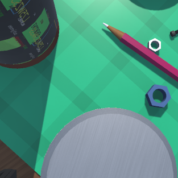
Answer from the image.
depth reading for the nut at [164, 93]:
20.7 centimetres.
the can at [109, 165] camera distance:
17.1 centimetres.
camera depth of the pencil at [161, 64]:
20.7 centimetres.
